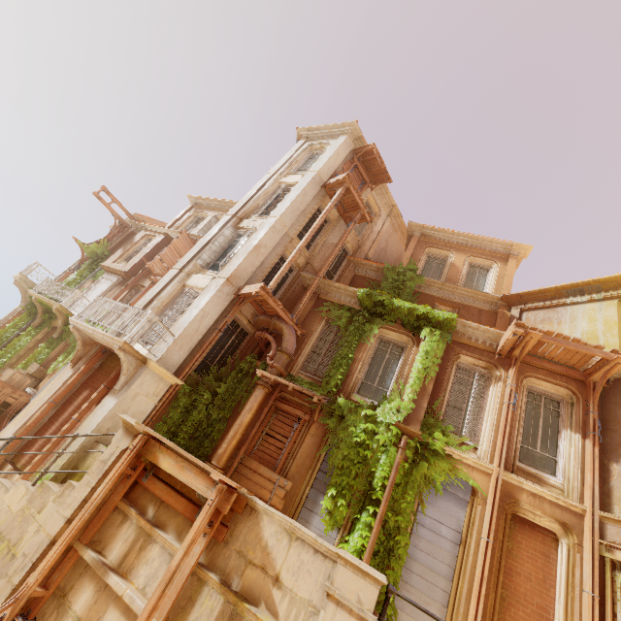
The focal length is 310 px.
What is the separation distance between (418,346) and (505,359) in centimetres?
290

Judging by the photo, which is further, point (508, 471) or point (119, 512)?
point (508, 471)

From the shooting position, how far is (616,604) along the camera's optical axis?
7.00m

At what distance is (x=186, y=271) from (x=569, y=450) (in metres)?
14.5

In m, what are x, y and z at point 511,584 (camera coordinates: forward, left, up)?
(7.80, -5.06, -6.89)

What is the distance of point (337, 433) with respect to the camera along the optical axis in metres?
9.97

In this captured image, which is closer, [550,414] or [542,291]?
[550,414]

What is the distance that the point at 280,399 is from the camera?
10.8m

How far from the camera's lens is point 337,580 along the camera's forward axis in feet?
12.8

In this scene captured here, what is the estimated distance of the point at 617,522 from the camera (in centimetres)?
764

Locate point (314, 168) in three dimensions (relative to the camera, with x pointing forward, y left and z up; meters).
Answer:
(15.77, -0.22, 7.22)

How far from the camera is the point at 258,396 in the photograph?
33.5 feet

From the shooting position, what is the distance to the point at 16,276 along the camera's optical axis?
2045 cm

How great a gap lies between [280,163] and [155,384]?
13.5 meters

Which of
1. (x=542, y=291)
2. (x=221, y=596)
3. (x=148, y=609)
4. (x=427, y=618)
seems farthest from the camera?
(x=542, y=291)

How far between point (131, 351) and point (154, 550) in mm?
5866

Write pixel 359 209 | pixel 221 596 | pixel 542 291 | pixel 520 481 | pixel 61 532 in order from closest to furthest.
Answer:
pixel 221 596
pixel 61 532
pixel 520 481
pixel 542 291
pixel 359 209

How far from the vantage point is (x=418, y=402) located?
33.0 feet

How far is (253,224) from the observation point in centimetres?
1428

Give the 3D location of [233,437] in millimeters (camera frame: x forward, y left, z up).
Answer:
(9500, 2360, -3874)

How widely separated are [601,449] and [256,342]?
11.5 metres

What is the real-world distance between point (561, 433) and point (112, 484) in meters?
11.9

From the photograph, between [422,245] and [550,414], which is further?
[422,245]
